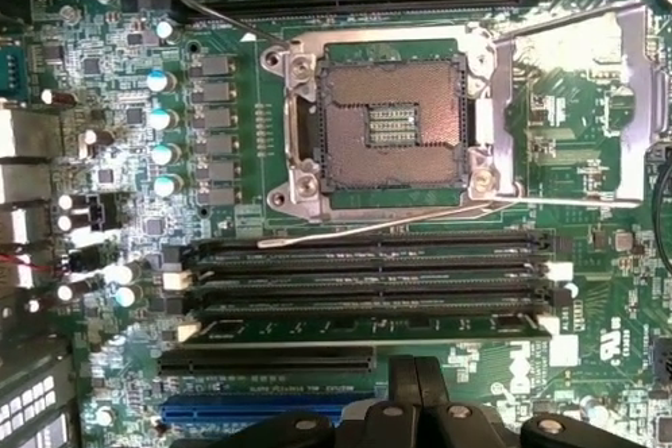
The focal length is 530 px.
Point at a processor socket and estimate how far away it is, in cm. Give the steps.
Pixel: (389, 123)
Endpoints: (320, 127), (465, 123)
Size in pixels = √((465 - 320)² + (127 - 123)²) = 145 px
Real size ≈ 5.7 cm
Distance from the camera = focal length · real size / size in pixels = 530 · 5.7 / 145 = 20.8 cm
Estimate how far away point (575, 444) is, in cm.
9.5
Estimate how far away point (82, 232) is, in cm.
22.4
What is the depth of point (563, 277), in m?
0.20
